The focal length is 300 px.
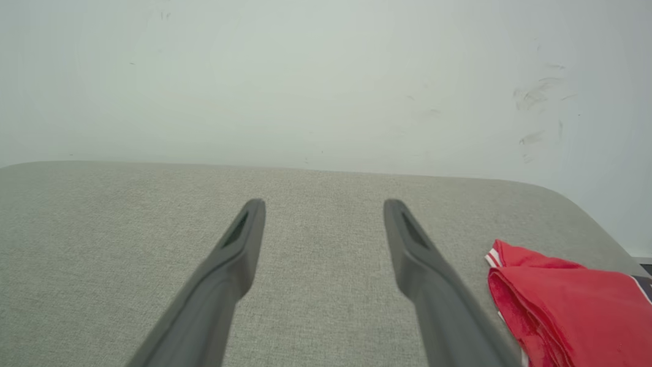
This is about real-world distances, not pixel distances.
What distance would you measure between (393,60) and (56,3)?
2.359ft

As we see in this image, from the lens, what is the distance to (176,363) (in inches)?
2.17

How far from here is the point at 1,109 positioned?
2.466 feet

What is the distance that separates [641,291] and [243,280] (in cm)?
39.1

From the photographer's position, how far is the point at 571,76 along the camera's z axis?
1.816 ft

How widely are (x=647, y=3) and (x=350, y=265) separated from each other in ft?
2.212

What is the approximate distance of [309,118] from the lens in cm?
65.7

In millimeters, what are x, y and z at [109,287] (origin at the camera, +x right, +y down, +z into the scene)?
(-217, 105, 291)

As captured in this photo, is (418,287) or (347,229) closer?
(418,287)

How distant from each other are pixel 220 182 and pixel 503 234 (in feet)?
1.353

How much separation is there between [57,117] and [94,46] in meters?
0.242

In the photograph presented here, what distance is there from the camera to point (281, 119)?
0.666m

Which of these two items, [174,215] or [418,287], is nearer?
[418,287]

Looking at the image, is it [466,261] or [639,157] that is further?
[639,157]

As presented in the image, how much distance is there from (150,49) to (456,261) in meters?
0.704

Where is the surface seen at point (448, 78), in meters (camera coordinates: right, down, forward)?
(0.238, -0.204, 0.584)

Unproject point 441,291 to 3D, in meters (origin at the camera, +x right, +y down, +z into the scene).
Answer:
(0.028, 0.026, 0.071)

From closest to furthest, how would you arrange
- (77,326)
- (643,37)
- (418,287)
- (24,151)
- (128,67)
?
1. (418,287)
2. (77,326)
3. (643,37)
4. (128,67)
5. (24,151)

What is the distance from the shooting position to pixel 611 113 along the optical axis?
0.574 meters

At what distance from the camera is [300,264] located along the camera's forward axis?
318 mm

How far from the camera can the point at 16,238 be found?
1.168 ft

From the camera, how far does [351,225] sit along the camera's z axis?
378 mm

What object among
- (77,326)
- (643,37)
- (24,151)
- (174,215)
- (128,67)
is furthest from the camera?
(24,151)
